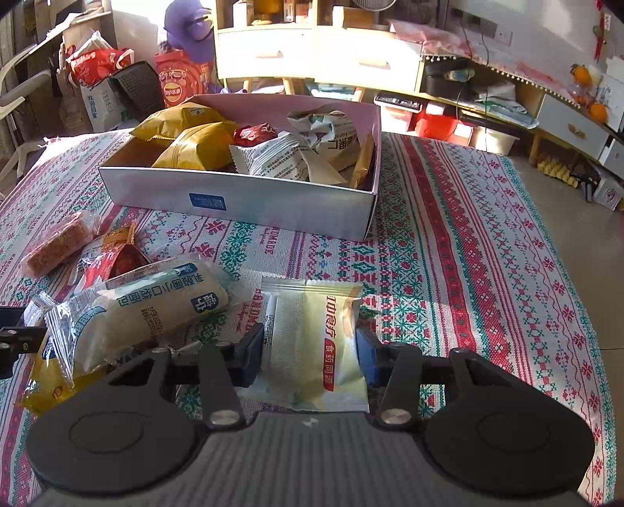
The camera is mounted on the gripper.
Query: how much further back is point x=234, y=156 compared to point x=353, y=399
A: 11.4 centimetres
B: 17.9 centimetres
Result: A: 11.4 centimetres
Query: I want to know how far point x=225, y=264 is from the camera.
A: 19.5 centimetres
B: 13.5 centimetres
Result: A: 19.5 centimetres
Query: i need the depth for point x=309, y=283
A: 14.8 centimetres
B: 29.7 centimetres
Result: A: 14.8 centimetres
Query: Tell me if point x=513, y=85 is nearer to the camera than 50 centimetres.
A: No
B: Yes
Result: A: No
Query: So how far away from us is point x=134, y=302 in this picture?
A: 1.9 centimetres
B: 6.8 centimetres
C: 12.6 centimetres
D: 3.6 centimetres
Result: C: 12.6 centimetres
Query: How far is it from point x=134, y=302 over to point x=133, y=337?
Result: 1.8 centimetres
